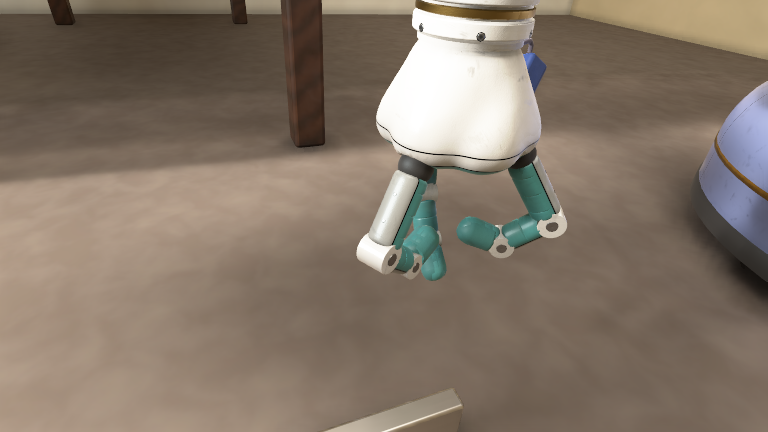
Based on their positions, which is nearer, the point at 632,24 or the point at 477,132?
the point at 477,132

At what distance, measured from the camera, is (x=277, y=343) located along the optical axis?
38.6cm

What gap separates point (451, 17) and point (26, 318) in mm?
459

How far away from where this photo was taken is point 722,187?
1.742 ft

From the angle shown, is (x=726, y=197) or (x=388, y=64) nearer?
(x=726, y=197)

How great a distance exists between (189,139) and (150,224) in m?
0.268

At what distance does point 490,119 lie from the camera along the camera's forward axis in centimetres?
20.0

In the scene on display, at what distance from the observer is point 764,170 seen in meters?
0.467

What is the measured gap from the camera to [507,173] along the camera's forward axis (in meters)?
0.703

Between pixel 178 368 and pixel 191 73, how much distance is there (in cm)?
93.9

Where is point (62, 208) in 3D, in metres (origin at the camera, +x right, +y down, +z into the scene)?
(-0.419, -0.010, 0.547)

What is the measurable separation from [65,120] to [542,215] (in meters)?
0.893

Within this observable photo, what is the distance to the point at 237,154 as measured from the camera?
2.321ft

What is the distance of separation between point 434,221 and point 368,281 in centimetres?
18.7

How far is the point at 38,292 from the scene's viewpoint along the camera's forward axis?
422 millimetres

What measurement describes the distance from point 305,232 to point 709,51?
2030 millimetres

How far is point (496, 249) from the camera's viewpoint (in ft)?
0.893

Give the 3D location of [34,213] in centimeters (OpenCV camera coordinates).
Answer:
(-44.5, -0.3, 53.5)

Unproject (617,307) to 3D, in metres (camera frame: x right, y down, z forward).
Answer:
(0.250, 0.098, 0.449)

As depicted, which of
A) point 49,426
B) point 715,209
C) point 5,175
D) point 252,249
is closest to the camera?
point 49,426

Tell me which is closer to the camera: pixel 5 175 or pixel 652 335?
pixel 652 335

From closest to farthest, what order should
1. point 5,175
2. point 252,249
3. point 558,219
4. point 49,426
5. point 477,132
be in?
point 477,132
point 558,219
point 49,426
point 252,249
point 5,175

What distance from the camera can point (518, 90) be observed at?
0.665ft
